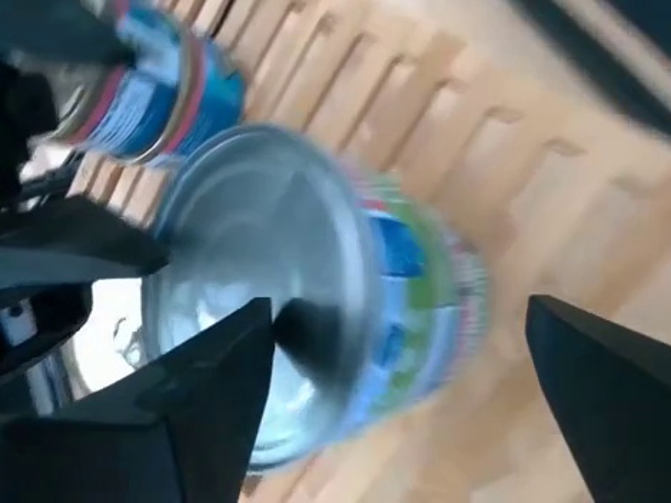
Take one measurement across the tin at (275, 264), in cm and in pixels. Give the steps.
Real size ~ 9.5 cm
Opposite edges: (185, 163), (404, 408)
Size in pixels = sqrt((404 - 185)**2 + (408 - 163)**2) = 329 px
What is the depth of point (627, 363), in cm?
7.2
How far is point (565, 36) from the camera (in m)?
0.322
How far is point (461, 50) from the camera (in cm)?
20.1
